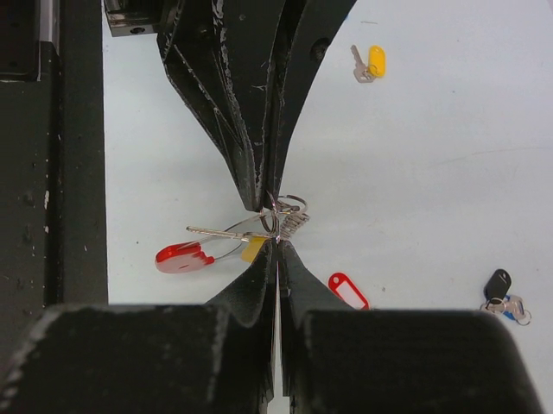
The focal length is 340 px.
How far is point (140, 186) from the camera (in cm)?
29.7
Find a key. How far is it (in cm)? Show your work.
Location: (496, 289)
Edge pixels: (488, 281), (507, 291)
Apparent span = sqrt((507 - 488)^2 + (291 - 281)^2) = 21 px
Actual span ≈ 2.4 cm
Depth = focal length * actual span / apparent span = 340 * 2.4 / 21 = 38.9 cm
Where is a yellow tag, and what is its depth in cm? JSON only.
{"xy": [377, 56], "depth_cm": 41.5}
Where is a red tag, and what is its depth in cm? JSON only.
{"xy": [340, 285], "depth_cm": 32.1}
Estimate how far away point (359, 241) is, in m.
0.34
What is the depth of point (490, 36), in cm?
49.8
